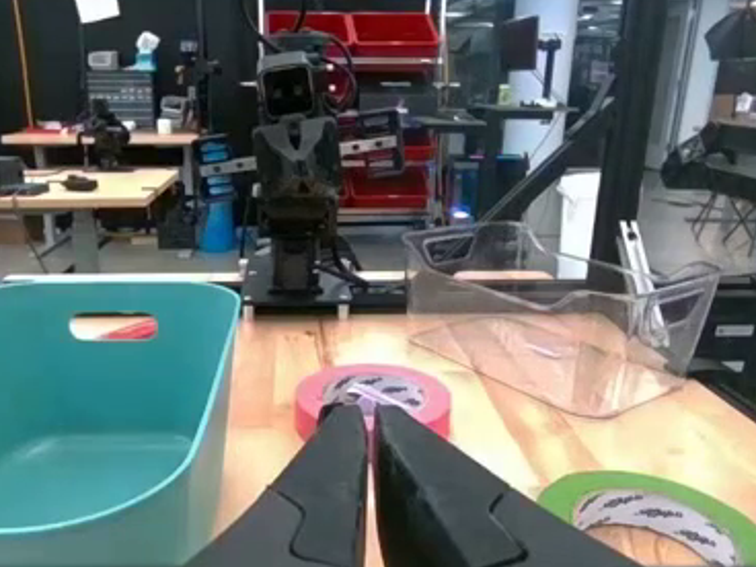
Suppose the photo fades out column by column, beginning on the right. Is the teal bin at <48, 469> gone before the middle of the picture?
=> No
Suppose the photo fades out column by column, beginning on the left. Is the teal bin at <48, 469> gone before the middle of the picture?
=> Yes
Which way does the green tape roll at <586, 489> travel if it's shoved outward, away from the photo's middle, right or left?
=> Right
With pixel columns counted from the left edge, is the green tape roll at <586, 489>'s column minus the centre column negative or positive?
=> Positive
